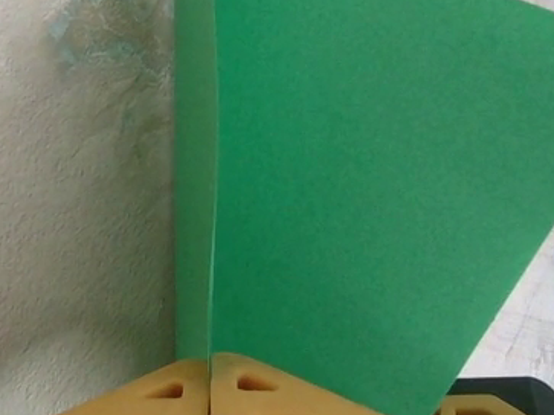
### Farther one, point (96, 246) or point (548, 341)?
point (548, 341)

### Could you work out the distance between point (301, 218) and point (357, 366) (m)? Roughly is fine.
0.03 m

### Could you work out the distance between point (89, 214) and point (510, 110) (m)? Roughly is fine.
0.08 m

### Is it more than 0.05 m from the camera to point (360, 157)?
yes

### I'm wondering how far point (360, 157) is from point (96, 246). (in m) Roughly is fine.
0.05 m

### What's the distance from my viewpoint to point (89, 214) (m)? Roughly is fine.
0.11 m

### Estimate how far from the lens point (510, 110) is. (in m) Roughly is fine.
0.10 m

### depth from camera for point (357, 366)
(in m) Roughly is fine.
0.11 m

